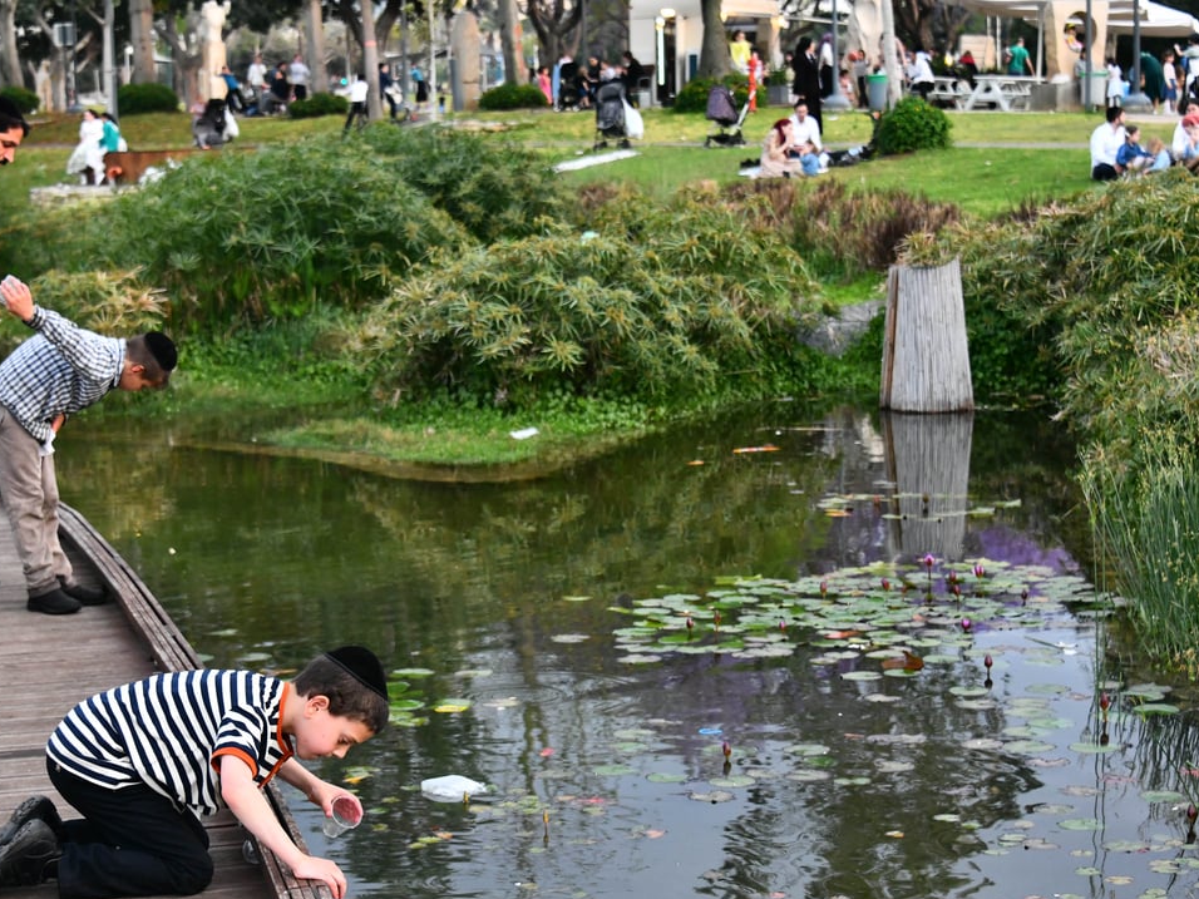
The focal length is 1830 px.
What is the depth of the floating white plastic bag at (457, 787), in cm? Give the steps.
Endpoints: (420, 788), (487, 789)
Real span ≈ 22.1 cm
Span in the image = √((487 − 420)² + (789 − 788)²) = 67 px
Distance from the camera = focal length × real span ÷ span in the image = 1830 × 22.1 ÷ 67 = 603.6 cm
